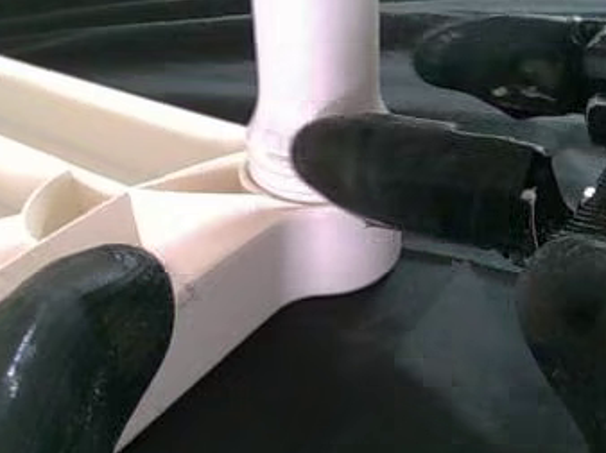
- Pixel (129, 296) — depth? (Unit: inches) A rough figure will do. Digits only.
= 3
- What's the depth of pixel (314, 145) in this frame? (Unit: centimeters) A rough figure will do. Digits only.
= 18
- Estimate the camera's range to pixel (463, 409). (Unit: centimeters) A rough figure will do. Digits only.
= 18
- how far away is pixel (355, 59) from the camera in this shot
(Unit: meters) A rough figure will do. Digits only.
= 0.19
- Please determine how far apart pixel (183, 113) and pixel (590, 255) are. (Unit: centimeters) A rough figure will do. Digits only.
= 19
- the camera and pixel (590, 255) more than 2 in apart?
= Yes.
